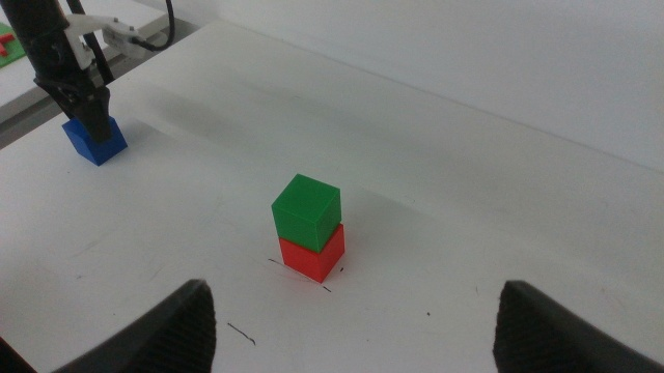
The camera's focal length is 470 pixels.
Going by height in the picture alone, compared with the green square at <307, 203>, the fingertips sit lower.
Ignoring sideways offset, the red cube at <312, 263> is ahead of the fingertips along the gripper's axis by 334mm.
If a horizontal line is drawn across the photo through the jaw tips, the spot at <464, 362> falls below it.
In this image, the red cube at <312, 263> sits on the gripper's left.
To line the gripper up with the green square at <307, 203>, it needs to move 32mm left.
